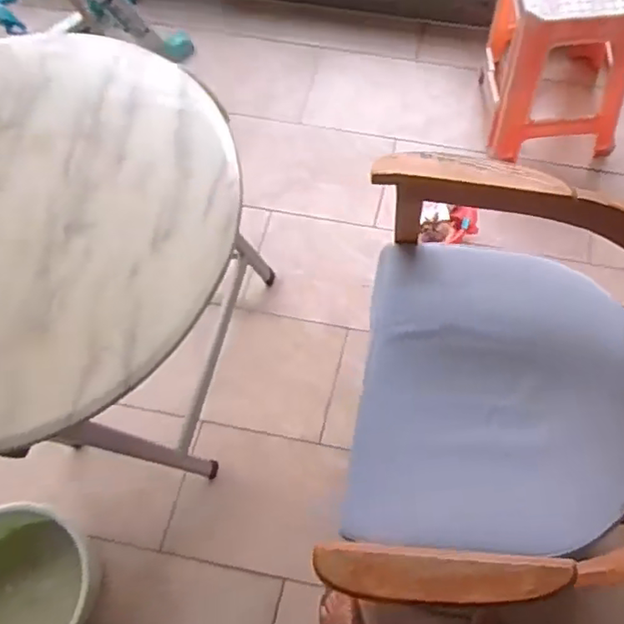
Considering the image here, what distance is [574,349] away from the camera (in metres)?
0.938

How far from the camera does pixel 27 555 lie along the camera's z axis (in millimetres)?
1442

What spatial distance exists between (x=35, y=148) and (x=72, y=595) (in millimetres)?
972

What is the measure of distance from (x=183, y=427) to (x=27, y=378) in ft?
1.741

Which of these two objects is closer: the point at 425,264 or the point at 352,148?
the point at 425,264

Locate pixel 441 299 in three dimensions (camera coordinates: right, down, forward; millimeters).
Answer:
(249, -23, 1051)

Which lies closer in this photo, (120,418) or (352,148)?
(120,418)

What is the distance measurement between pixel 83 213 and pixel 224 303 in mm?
501

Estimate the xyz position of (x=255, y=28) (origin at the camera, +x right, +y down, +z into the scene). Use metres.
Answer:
(-0.159, -0.919, 1.928)

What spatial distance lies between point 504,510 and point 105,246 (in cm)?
75.2

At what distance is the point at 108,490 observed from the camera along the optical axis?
1.486 m

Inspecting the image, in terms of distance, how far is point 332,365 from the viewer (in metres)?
1.471

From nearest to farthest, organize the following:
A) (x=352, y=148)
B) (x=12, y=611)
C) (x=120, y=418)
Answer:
(x=120, y=418)
(x=12, y=611)
(x=352, y=148)

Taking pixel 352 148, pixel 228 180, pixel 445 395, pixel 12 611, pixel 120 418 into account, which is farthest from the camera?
pixel 352 148

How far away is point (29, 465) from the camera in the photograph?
1.546m

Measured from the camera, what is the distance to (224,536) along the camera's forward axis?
1413 mm

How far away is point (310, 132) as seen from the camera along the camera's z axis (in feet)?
5.456

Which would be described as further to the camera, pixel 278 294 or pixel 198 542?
pixel 278 294

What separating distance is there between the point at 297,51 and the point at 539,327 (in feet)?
4.371

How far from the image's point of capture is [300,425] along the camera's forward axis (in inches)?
56.84

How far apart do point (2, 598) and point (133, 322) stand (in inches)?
35.56

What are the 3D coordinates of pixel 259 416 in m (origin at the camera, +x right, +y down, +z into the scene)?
(-0.109, 0.255, 1.477)

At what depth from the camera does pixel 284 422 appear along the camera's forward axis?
4.781 ft
